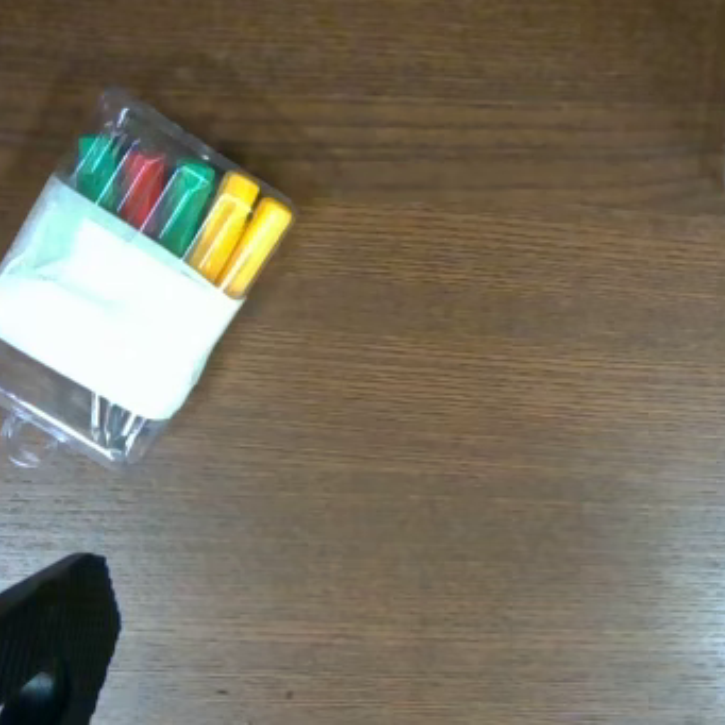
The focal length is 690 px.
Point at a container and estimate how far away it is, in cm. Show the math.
Pixel: (154, 228)
Endpoints: (12, 243), (205, 359)
Size in the image = sqrt((205 - 12)^2 + (359 - 243)^2) = 225 px
True size: about 6.9 cm
Depth = focal length * true size / size in the image = 690 * 6.9 / 225 = 21.2 cm
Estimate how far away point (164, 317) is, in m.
0.221
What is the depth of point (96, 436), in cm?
23.2
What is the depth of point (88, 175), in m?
0.217
